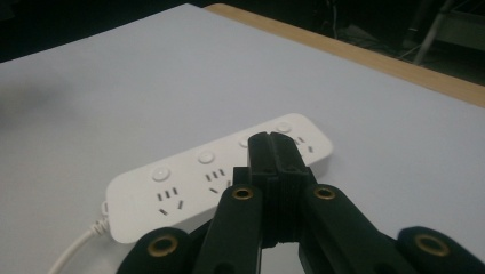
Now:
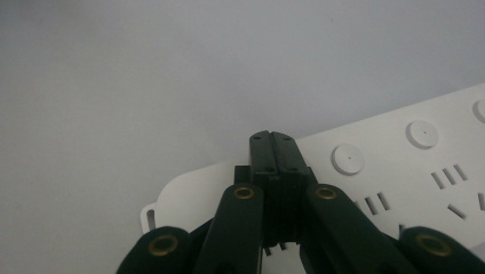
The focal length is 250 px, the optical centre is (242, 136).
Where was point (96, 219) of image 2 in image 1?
[74, 213]
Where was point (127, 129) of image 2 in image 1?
[97, 167]
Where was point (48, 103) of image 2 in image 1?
[51, 160]
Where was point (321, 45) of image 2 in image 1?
[214, 111]
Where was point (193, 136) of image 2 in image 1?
[135, 165]
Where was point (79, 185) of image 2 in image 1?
[66, 198]
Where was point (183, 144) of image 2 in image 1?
[128, 170]
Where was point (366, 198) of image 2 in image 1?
[213, 170]
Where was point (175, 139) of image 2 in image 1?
[124, 168]
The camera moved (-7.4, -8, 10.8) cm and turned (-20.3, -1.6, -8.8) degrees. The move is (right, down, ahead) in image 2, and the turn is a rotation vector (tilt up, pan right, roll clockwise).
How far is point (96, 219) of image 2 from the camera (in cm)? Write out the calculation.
In image 1: (74, 213)
Lens distortion: small
With the camera's turn undone = (74, 213) rotated by (20.3, 1.6, 8.8) degrees = (85, 97)
Parallax in y = 97 - 219 = -122 px
Pixels from centre = 97 - 136 = -39 px
Depth = (focal length * move down - pixels from centre * move ahead) / parallax = (250 * (-8) - (-39) * 10.8) / (-122) = (-2000 - (-421.2)) / (-122) = -1578.8 / (-122) = 12.9 cm
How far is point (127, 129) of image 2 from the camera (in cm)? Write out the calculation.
In image 1: (97, 167)
Lens distortion: small
With the camera's turn undone = (97, 167) rotated by (20.3, 1.6, 8.8) degrees = (105, 55)
Parallax in y = 55 - 129 = -74 px
Pixels from centre = 55 - 136 = -81 px
Depth = (focal length * move down - pixels from centre * move ahead) / parallax = (250 * (-8) - (-81) * 10.8) / (-74) = (-2000 - (-874.8)) / (-74) = -1125.2 / (-74) = 15.2 cm
